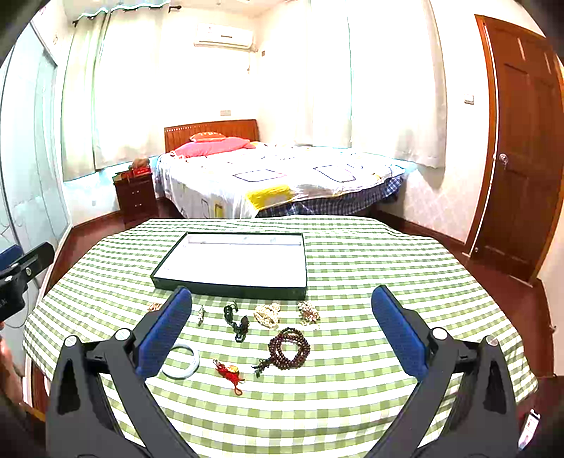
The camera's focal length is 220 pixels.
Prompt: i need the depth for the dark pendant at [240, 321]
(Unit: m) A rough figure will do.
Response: 0.3 metres

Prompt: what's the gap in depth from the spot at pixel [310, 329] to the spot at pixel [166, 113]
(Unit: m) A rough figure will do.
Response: 1.8 metres

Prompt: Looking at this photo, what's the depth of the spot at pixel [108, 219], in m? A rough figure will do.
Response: 2.0 metres

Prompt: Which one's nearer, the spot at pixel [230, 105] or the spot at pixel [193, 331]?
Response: the spot at pixel [193, 331]

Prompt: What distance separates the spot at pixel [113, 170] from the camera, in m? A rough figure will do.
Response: 1.9 metres

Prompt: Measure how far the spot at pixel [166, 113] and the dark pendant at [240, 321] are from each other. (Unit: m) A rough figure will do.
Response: 2.8 metres

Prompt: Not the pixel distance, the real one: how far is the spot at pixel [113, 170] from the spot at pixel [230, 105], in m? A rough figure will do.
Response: 1.8 metres

